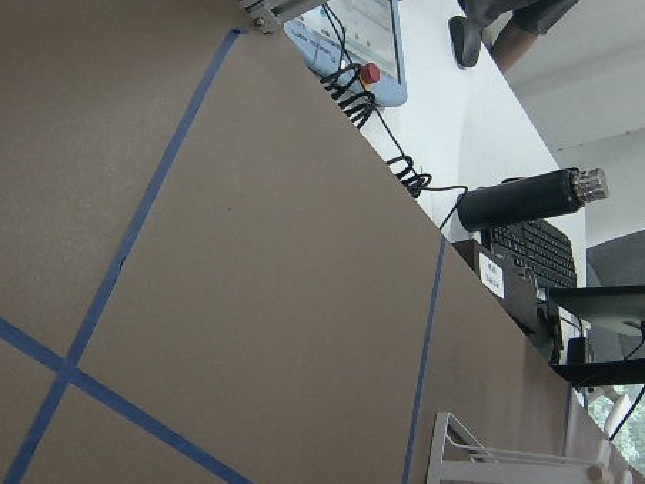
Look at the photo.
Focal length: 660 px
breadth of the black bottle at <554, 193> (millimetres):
66
